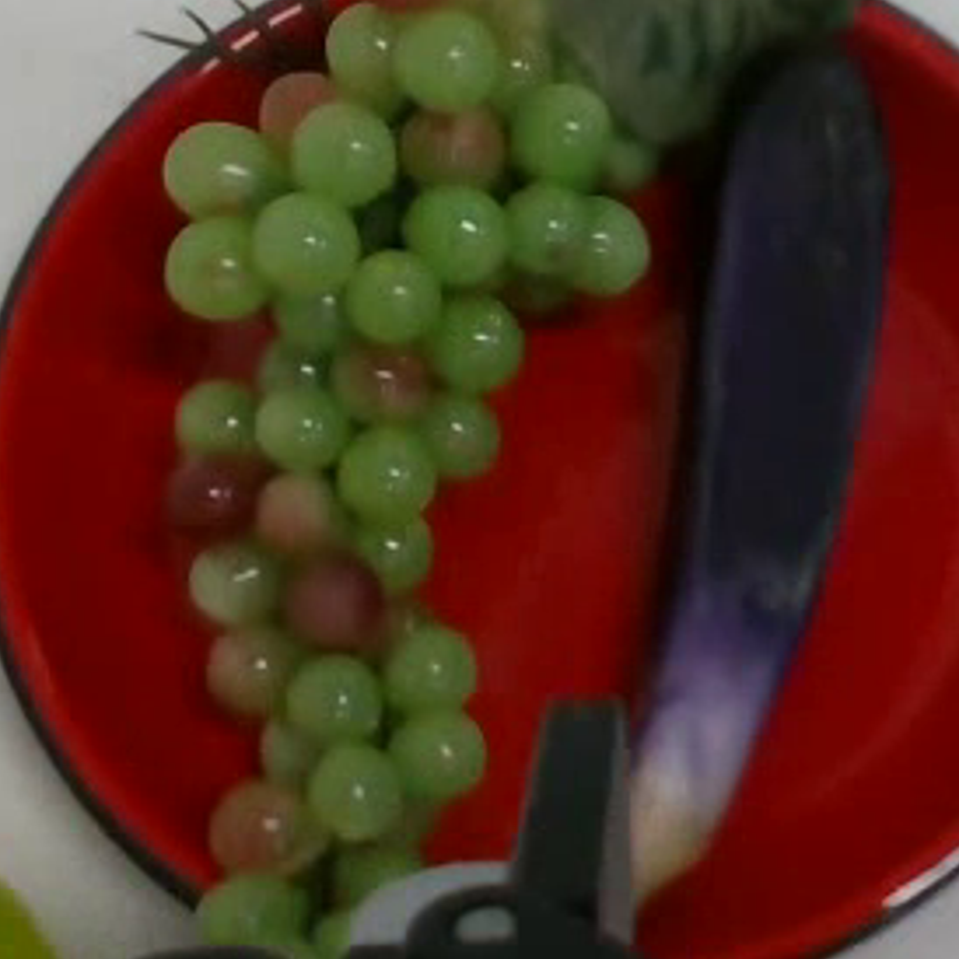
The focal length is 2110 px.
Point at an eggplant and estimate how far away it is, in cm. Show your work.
Location: (792, 313)
Opposite edges: (712, 834), (831, 45)
Span in the image = √((831 − 712)² + (834 − 45)²) = 798 px
True span ≈ 17.2 cm
Depth = focal length × true span ÷ span in the image = 2110 × 17.2 ÷ 798 = 45.5 cm
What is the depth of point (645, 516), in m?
0.467
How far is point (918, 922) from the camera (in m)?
0.432
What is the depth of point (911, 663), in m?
0.455
